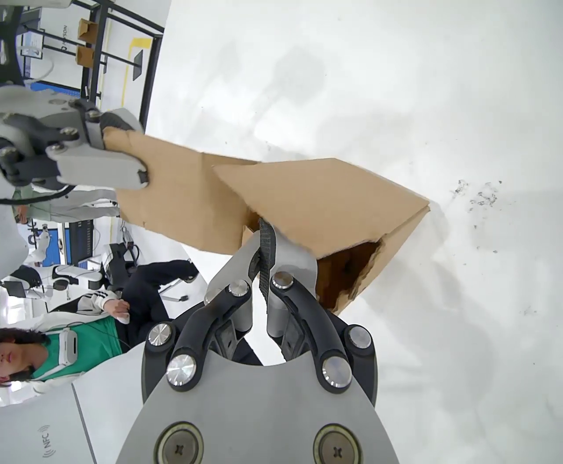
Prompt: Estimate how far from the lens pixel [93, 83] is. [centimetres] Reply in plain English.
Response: Relative to the camera, pixel [93, 83] sits at a depth of 90.3 cm.

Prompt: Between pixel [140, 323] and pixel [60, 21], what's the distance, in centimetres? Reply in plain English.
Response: The distance of pixel [140, 323] from pixel [60, 21] is about 401.5 cm.

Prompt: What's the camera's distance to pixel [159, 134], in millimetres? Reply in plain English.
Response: In this image, the depth of pixel [159, 134] is roughly 465 mm.

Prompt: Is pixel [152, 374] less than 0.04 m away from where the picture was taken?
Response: No

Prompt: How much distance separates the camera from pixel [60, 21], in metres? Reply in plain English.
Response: From the lens, pixel [60, 21] is about 2.404 m away.

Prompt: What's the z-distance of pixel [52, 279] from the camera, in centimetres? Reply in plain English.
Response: Pixel [52, 279] has a depth from the camera of 198.6 cm.

